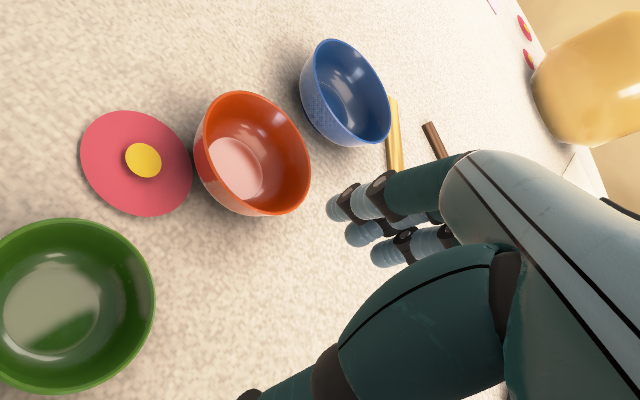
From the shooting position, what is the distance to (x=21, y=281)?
225mm

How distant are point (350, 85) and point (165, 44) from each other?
0.663 feet

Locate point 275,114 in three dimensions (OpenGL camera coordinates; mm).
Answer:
(-35, 67, -354)

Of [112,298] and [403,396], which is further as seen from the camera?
[112,298]

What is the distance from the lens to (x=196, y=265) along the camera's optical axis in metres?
0.303

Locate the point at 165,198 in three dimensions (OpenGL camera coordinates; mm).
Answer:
(-102, 1, -300)

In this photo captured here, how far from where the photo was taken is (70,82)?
11.13 inches

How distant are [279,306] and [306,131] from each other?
0.172 metres

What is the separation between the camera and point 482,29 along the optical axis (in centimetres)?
95.4

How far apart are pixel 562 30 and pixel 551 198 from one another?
8.911ft

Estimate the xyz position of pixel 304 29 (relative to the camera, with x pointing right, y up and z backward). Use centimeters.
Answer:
(-1.7, 18.3, -48.5)

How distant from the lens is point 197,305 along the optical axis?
29.4 cm

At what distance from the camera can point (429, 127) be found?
1.989 ft

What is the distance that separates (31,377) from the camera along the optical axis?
0.207 metres

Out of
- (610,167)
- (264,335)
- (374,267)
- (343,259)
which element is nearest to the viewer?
(264,335)

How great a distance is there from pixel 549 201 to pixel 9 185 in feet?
0.856

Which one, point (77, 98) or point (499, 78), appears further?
point (499, 78)

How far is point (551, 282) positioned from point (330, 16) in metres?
0.519

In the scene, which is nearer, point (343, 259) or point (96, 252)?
point (96, 252)

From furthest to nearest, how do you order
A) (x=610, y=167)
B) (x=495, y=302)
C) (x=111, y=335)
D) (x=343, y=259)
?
1. (x=610, y=167)
2. (x=343, y=259)
3. (x=111, y=335)
4. (x=495, y=302)

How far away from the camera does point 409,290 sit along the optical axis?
0.268 ft

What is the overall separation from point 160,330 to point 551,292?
0.253 meters

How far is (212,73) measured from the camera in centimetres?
37.0
